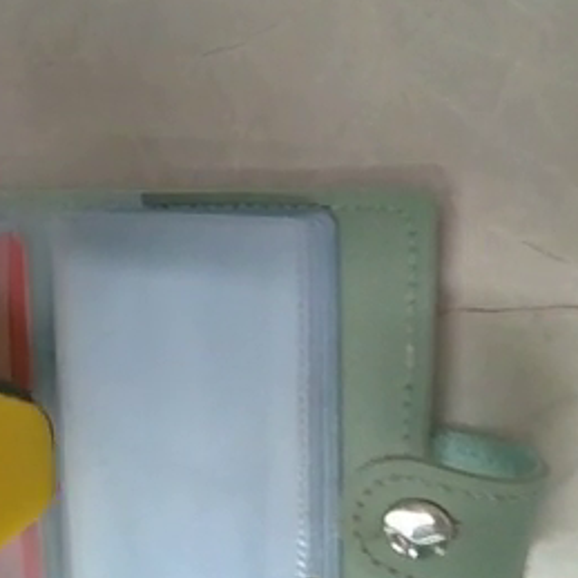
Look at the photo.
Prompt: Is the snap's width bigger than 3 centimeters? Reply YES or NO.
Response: NO

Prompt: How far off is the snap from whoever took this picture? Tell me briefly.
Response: Around 15.2 centimeters.

